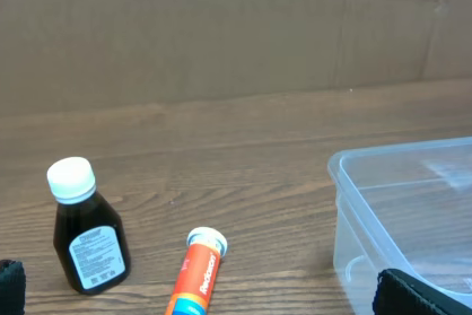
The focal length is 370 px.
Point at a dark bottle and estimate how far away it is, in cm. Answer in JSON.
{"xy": [90, 243], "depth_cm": 26.9}
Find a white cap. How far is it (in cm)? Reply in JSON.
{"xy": [70, 177], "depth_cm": 25.1}
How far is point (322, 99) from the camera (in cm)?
57.6
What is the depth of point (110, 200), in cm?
39.9
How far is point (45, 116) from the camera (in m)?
0.608
